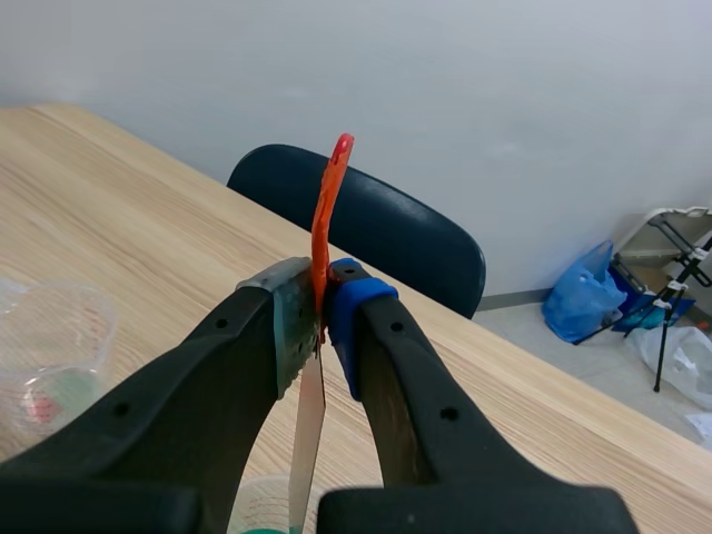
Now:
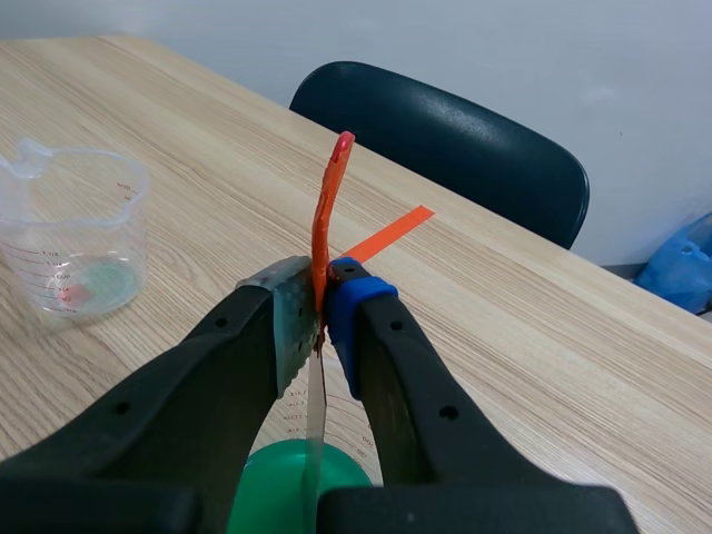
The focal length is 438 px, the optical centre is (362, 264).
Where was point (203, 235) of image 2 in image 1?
[157, 333]
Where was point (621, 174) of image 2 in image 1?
[526, 215]
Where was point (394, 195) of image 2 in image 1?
hidden
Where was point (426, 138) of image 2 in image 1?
[351, 217]
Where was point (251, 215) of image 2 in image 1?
[200, 308]
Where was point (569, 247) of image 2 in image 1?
[470, 317]
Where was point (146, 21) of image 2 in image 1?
[81, 92]
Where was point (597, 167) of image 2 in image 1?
[506, 210]
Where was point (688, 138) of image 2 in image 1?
[578, 184]
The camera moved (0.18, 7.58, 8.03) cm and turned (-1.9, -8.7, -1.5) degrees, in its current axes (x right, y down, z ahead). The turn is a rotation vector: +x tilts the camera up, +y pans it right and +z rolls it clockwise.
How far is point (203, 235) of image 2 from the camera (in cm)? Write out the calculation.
In image 1: (157, 333)
Lens distortion: small
Corrected for the turn = (157, 333) rotated by (1.9, 8.7, 1.5) degrees = (233, 311)
Shift in y = 311 − 235 = 76 px
Pixels from centre = 311 − 264 = 47 px
Depth = (focal length × move down − pixels from centre × move ahead) ÷ shift = (438 × 7.58 − 47 × 8.03) ÷ 76 = (3320.04 − 377.41) ÷ 76 = 2942.63 ÷ 76 = 38.7 cm
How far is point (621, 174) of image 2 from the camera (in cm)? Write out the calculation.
In image 1: (526, 215)
Lens distortion: small
Corrected for the turn = (526, 215) rotated by (1.9, 8.7, 1.5) degrees = (610, 202)
Shift in y = 202 − 174 = 28 px
Pixels from centre = 202 − 264 = -62 px
Depth = (focal length × move down − pixels from centre × move ahead) ÷ shift = (438 × 7.58 − (-62) × 8.03) ÷ 28 = (3320.04 − (-497.86)) ÷ 28 = 3817.9 ÷ 28 = 136.4 cm
